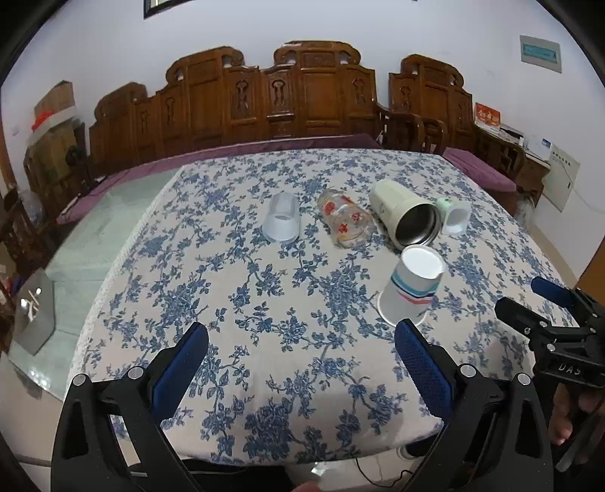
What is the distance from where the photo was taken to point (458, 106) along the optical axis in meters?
1.132

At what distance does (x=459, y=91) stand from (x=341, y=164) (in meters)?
1.455

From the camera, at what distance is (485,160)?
44.76 inches

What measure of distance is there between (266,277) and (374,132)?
1.320 meters

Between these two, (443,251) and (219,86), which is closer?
(443,251)

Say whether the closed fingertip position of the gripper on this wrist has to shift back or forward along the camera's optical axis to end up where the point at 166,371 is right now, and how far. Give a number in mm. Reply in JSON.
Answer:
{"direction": "back", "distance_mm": 62}

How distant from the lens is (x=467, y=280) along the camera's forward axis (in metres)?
0.310

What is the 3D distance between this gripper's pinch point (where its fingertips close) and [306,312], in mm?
162

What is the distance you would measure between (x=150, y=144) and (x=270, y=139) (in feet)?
2.819

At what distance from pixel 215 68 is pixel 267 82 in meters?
0.360

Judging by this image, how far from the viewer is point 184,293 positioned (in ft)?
1.025

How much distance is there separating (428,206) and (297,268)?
9.19 inches

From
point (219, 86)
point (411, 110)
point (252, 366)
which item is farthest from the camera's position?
point (411, 110)

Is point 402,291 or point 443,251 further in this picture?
point 443,251

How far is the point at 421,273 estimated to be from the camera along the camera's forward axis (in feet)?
0.713

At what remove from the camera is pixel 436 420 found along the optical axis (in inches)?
6.80

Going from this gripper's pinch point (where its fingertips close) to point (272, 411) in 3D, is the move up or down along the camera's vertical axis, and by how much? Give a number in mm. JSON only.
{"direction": "down", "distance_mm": 123}

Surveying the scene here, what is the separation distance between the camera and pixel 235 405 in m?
0.202

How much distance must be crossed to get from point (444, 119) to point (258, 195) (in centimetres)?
154.6

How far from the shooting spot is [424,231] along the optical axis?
36.5cm

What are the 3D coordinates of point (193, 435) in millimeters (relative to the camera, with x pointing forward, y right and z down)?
(170, -115, 188)

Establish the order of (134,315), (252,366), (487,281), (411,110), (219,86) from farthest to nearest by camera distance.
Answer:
(411,110) → (219,86) → (487,281) → (134,315) → (252,366)

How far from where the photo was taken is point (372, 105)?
46.69 inches

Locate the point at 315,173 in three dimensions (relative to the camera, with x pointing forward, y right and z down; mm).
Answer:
(594, 35, -226)

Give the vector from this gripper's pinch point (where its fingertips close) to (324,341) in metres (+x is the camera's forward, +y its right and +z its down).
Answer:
(0.128, 0.027, 0.063)

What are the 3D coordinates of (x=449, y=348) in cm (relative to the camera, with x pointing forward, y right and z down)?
(23.4, 18.5, 11.5)

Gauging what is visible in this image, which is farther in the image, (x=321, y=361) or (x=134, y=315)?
(x=134, y=315)
